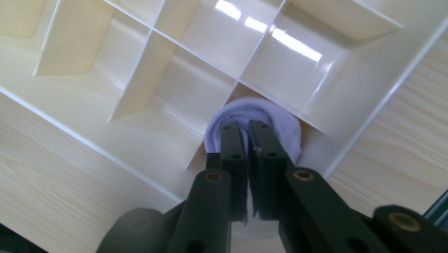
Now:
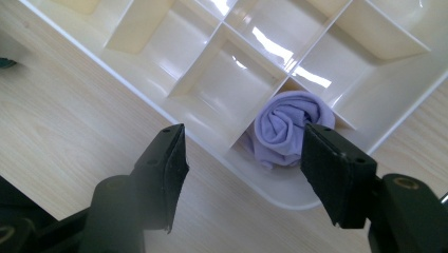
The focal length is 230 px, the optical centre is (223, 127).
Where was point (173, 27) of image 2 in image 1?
[120, 38]
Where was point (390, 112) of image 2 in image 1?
[358, 112]
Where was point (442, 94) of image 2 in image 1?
[434, 71]
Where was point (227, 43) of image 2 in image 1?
[179, 47]
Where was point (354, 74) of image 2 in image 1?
[327, 61]
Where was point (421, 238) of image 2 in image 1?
on the gripper
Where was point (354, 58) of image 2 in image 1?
[325, 43]
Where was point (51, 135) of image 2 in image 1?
[21, 167]
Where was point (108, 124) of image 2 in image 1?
[74, 150]
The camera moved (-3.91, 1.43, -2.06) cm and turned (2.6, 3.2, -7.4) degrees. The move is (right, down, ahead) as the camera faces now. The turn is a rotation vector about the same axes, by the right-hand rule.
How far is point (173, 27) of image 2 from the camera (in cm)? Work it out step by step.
Match in image 1: (120, 38)
Lens distortion: small
Without the rotation = (120, 38) rotated by (-2.6, -3.2, 7.4) degrees = (118, 34)
Disparity in x = 118 − 173 = -55 px
Pixels from centre = 118 − 223 = -105 px
Depth = (focal length × move right − pixels from centre × move ahead) ÷ disparity = (230 × (-3.91) − (-105) × (-2.06)) ÷ (-55) = (-899.3 − 216.3) ÷ (-55) = -1115.6 ÷ (-55) = 20.3 cm
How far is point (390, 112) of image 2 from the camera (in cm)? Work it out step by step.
Match in image 1: (358, 112)
Lens distortion: small
Without the rotation = (358, 112) rotated by (-2.6, -3.2, 7.4) degrees = (341, 139)
Disparity in x = 341 − 390 = -49 px
Pixels from centre = 341 − 223 = 118 px
Depth = (focal length × move right − pixels from centre × move ahead) ÷ disparity = (230 × (-3.91) − 118 × (-2.06)) ÷ (-49) = (-899.3 − (-243.08)) ÷ (-49) = -656.22 ÷ (-49) = 13.4 cm
